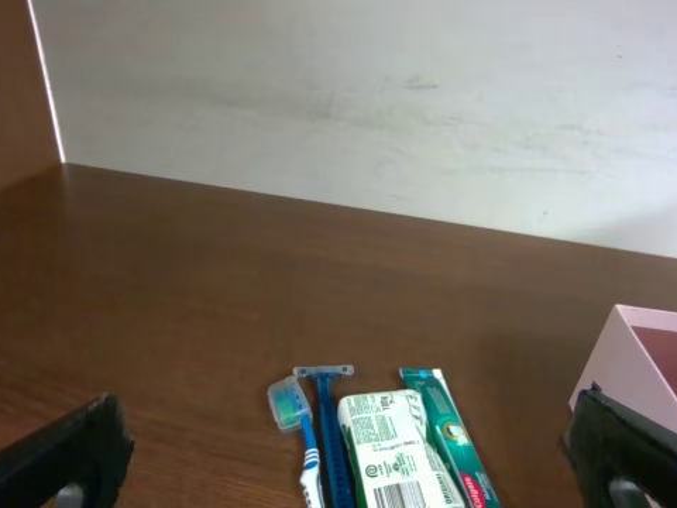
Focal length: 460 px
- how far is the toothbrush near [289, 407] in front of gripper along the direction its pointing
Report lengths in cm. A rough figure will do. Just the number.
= 16
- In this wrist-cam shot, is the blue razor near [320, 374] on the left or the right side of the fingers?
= left
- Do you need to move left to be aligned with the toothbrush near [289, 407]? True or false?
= true
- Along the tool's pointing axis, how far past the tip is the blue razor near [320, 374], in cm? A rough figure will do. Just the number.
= 20
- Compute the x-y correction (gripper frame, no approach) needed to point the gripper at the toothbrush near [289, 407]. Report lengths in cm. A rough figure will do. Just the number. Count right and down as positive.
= [-4, 16]
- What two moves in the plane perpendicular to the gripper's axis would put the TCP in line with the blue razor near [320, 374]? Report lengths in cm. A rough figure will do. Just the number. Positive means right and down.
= [-2, 16]
